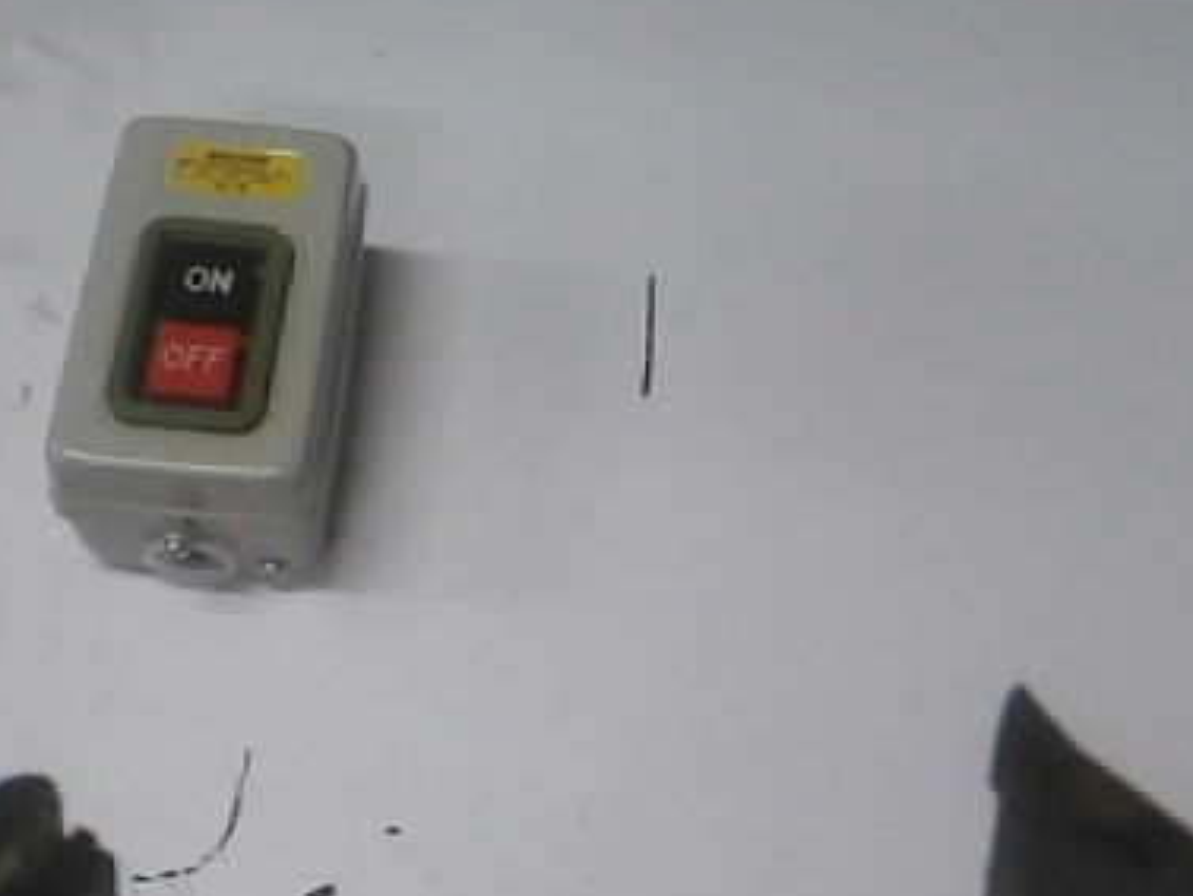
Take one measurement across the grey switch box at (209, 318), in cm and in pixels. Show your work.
Actual span ≈ 10.6 cm
Edges: (176, 579), (234, 124)
Span in the image = sqrt((234 - 176)^2 + (579 - 124)^2) = 459 px
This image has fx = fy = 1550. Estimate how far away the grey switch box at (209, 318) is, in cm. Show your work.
Depth = focal length * actual span / span in the image = 1550 * 10.6 / 459 = 35.8 cm
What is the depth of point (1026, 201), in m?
0.43
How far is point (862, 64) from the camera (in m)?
0.45
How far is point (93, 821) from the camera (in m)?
0.33
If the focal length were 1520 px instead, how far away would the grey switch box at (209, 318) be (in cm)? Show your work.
Depth = focal length * actual span / span in the image = 1520 * 10.6 / 459 = 35.1 cm
